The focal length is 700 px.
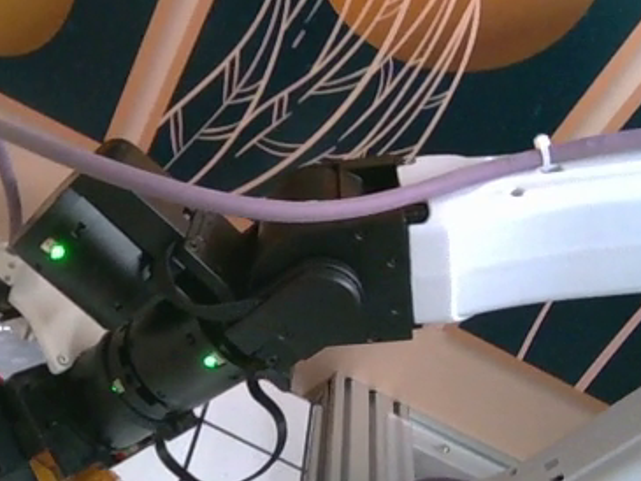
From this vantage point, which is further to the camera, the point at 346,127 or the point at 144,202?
the point at 346,127

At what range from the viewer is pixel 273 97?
2.051ft

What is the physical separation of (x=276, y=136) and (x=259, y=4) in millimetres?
113

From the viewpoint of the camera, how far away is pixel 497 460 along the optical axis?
0.758 metres

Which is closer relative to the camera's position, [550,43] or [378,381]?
[550,43]

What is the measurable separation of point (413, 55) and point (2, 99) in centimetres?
37.7

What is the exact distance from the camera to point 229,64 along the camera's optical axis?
61.4 cm

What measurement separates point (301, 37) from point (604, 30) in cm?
23.9

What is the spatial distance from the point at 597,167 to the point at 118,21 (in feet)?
1.500

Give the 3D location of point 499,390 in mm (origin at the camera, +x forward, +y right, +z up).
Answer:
(746, 185, -158)

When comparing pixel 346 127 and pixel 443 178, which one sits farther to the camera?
pixel 346 127

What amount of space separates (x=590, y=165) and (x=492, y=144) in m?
0.361

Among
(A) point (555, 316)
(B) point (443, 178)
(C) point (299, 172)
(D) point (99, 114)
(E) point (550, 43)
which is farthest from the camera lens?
(A) point (555, 316)

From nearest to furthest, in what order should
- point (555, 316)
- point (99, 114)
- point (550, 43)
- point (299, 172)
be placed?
point (299, 172)
point (550, 43)
point (99, 114)
point (555, 316)

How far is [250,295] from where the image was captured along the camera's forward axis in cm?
28.6

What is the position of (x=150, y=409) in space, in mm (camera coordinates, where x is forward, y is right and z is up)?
(324, -82, -82)

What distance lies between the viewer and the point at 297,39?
60.2 cm

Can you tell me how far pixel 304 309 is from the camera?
27.6cm

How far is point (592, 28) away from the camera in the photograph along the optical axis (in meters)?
0.592

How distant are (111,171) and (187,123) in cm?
38.3

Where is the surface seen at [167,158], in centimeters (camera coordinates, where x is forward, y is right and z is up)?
(65.4, -14.5, 7.7)

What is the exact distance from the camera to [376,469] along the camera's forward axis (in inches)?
25.46

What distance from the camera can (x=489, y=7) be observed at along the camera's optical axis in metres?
0.587
